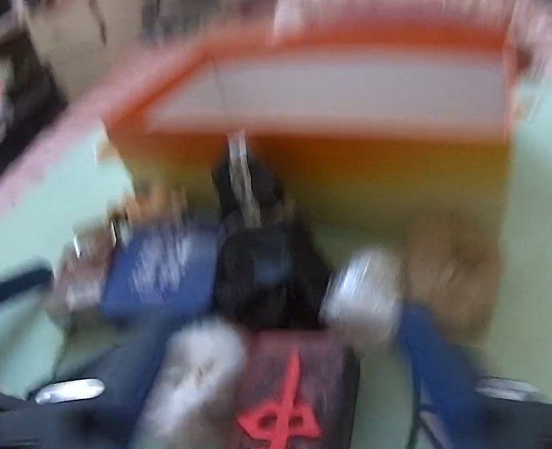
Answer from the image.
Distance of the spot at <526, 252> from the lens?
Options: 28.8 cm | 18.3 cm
18.3 cm
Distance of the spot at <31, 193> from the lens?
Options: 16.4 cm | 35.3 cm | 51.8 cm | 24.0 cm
35.3 cm
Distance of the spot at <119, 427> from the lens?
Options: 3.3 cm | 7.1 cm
7.1 cm
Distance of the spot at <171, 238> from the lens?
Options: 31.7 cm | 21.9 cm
21.9 cm
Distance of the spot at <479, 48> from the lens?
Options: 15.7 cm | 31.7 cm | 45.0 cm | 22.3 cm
22.3 cm
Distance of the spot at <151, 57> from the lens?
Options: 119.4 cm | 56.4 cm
119.4 cm
